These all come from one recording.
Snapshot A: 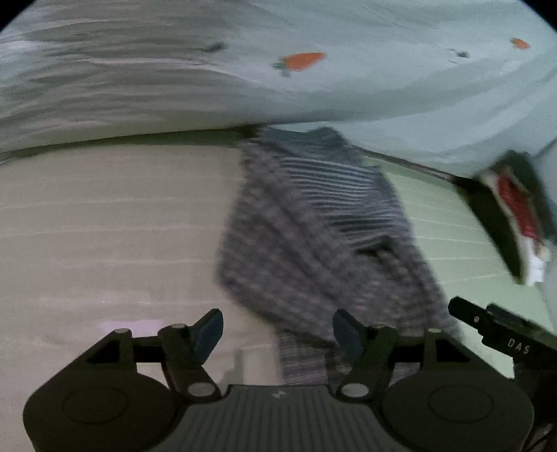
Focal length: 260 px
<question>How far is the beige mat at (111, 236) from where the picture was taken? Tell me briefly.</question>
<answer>Roughly 24.8 centimeters from the viewpoint.</answer>
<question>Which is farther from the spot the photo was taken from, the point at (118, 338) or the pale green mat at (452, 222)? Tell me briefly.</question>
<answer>the pale green mat at (452, 222)</answer>
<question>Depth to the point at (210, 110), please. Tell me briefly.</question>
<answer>Around 34.8 centimeters.</answer>
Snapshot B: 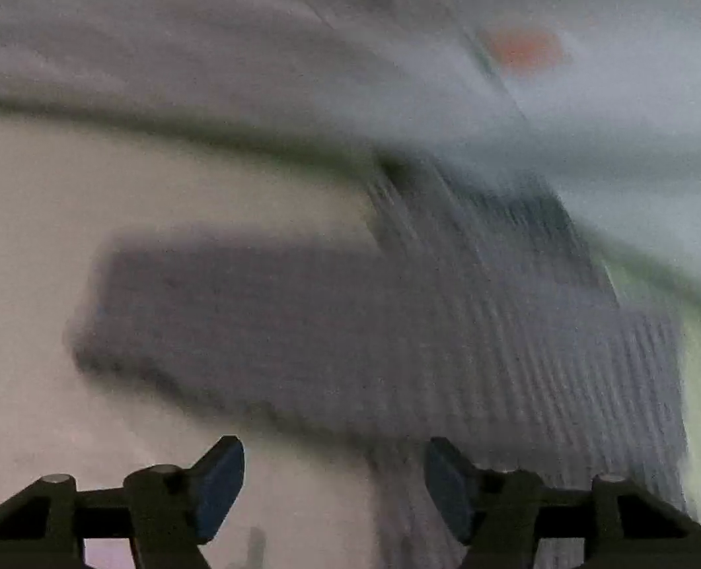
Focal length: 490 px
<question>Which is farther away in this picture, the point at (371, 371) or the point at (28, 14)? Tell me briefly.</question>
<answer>The point at (28, 14) is deeper.</answer>
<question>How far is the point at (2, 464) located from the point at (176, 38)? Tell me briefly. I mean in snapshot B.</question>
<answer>roughly 29.9 centimeters</answer>
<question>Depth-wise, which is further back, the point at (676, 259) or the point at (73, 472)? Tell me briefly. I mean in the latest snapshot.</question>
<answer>I'd go with the point at (676, 259).</answer>
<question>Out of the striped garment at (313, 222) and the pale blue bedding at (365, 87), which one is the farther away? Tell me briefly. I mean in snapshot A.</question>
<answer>The pale blue bedding is more distant.</answer>
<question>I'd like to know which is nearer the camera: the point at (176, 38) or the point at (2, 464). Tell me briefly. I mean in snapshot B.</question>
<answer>Looks like the point at (2, 464).</answer>
